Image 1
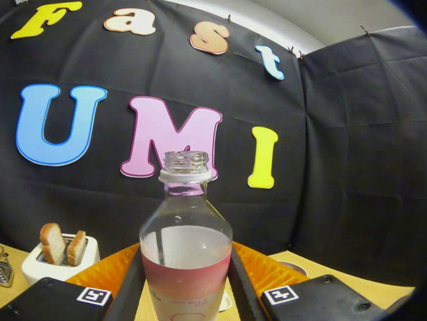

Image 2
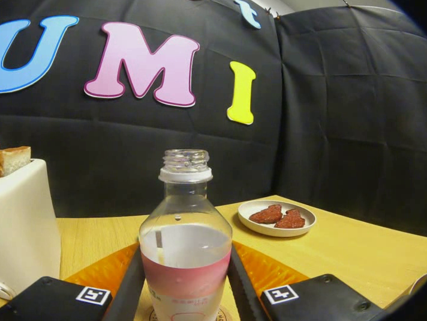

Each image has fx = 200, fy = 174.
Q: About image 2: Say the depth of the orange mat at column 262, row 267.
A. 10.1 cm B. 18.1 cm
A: A
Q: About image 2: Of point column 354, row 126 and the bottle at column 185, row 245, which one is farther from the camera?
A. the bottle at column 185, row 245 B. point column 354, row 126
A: B
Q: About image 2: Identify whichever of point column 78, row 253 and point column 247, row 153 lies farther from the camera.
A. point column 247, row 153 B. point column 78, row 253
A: A
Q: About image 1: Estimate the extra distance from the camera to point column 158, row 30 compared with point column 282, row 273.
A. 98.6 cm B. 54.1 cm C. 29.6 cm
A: B
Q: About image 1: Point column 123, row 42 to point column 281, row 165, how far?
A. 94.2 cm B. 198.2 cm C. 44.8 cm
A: A
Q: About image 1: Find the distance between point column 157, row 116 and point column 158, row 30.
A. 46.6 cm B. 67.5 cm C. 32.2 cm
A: A
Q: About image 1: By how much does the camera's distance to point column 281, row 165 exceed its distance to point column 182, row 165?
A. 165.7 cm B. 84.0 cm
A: B
